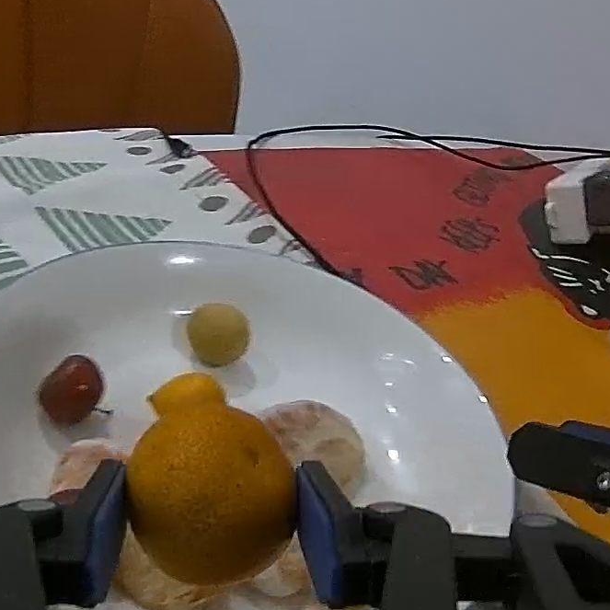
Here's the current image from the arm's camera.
The distance between the lens and the white plate is 30.7cm.
To fit around the yellow fruit at (x=210, y=481), the fingers should spread 3.4cm.
In the real scene, the yellow fruit at (x=210, y=481) and the white plate at (x=332, y=344) are separated by 18.3cm, point to point.
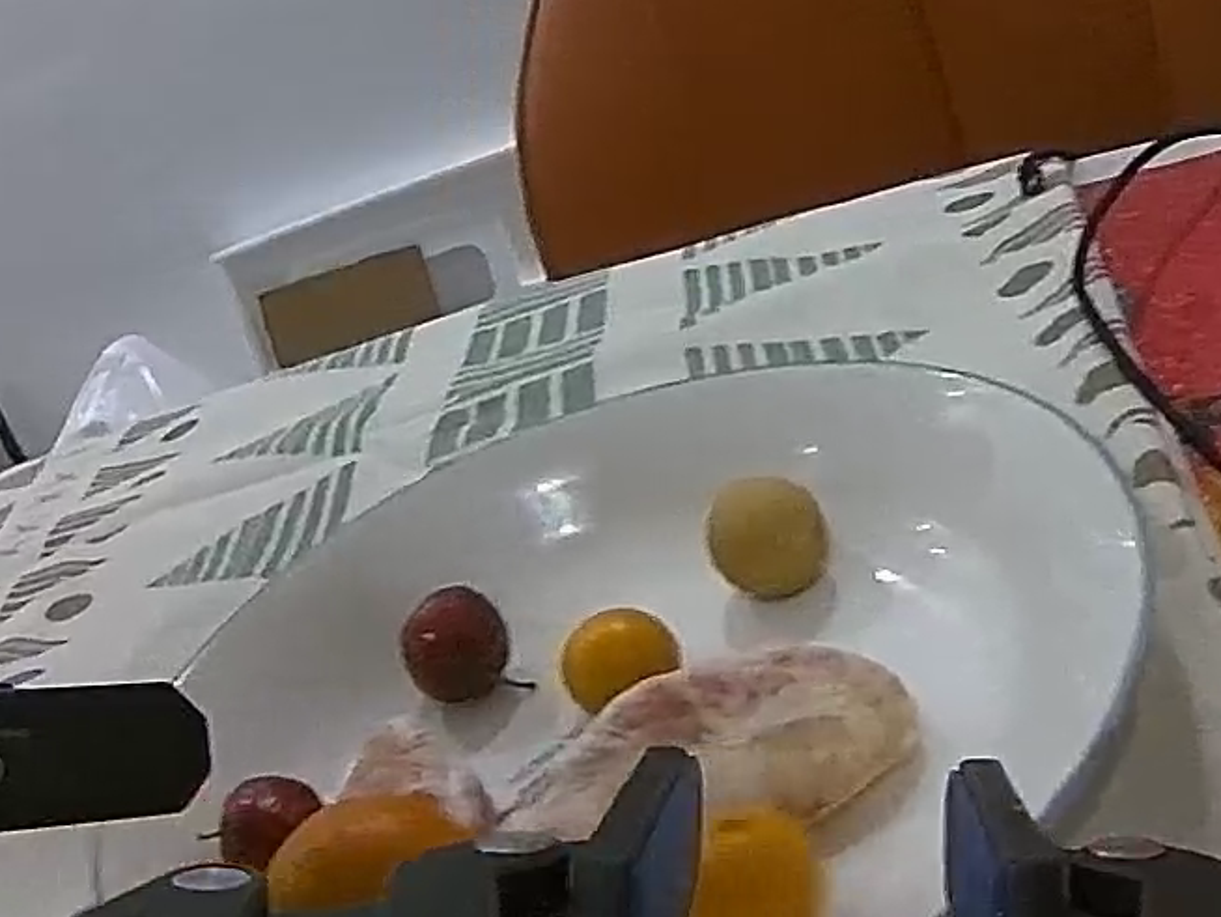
The distance between the lens and the orange at (x=760, y=865) is 21.3cm.
To fit around the small yellow fruit at (x=760, y=527), the fingers should spread 2.7cm.
In the real scene, the orange at (x=760, y=865) and the white plate at (x=988, y=561) are separated by 8.7cm, point to point.
